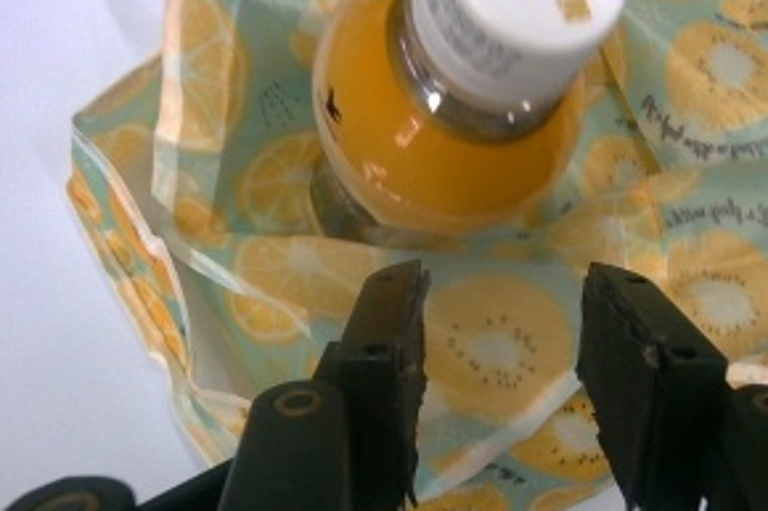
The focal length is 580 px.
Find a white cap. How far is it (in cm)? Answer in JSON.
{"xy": [512, 25], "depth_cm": 8.7}
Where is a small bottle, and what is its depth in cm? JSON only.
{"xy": [456, 46], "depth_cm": 9.4}
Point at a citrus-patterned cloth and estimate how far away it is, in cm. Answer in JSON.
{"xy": [764, 160], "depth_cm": 19.8}
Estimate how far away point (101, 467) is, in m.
0.209
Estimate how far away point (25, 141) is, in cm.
21.3
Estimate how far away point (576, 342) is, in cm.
18.0
